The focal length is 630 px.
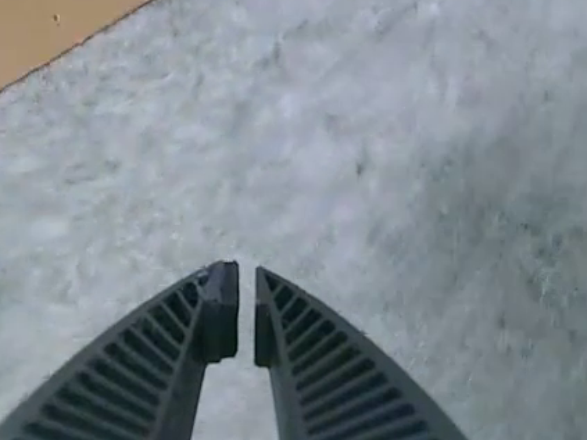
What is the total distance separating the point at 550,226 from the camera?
0.798 feet

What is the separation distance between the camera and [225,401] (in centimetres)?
24.6

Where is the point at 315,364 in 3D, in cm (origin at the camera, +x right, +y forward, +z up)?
(0.3, 10.3, -2.3)

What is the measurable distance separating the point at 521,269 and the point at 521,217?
20 mm

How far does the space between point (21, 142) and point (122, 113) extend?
51 millimetres

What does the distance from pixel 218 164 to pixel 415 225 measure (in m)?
0.088

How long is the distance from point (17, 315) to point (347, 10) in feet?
0.648

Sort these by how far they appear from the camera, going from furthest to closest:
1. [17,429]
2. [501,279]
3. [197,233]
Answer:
[197,233], [501,279], [17,429]

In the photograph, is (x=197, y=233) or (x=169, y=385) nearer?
(x=169, y=385)

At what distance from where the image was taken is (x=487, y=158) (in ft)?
0.833

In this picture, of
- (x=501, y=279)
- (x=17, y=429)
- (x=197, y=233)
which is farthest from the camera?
(x=197, y=233)

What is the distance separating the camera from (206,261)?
0.262m

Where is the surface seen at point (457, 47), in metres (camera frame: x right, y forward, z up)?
(0.070, 0.269, 0.074)

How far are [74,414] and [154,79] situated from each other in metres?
0.227

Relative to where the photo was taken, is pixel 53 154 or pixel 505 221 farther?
pixel 53 154

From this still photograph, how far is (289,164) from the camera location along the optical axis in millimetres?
268

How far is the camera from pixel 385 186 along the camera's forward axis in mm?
258

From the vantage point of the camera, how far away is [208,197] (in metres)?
0.270

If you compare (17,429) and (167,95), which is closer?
(17,429)

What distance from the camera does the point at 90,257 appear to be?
0.271 meters

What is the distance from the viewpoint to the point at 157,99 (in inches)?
11.33

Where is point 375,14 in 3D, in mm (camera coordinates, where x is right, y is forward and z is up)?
(37, 280, 92)

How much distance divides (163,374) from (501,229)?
7.01 inches
